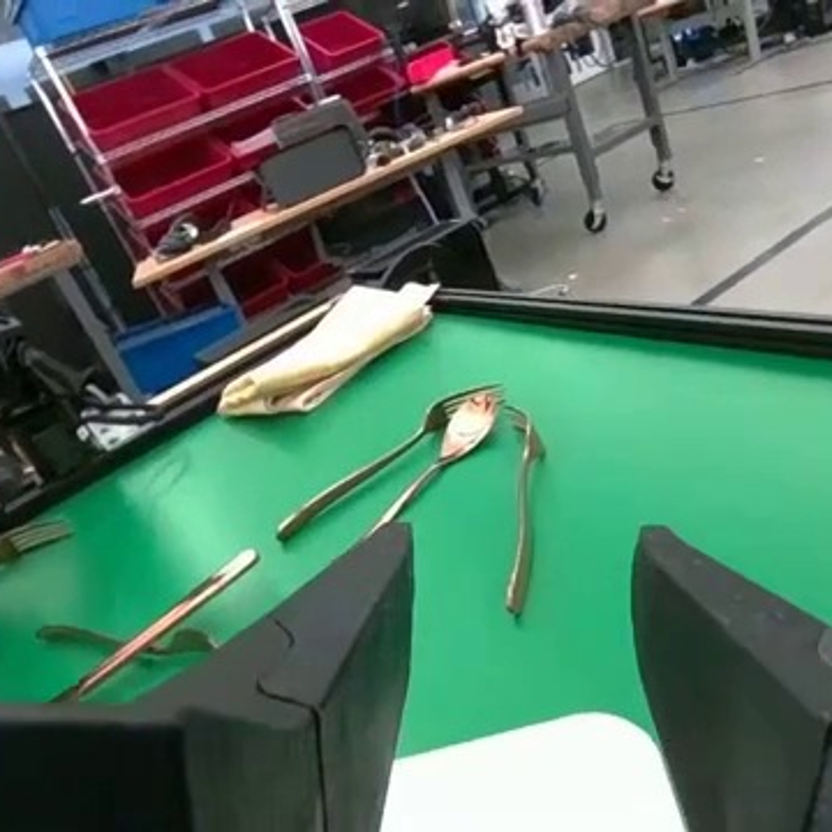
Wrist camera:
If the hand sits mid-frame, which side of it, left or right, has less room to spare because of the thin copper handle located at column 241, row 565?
left
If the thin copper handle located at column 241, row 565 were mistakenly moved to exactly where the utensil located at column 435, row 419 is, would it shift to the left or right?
right
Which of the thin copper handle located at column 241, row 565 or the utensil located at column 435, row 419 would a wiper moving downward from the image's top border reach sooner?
the utensil
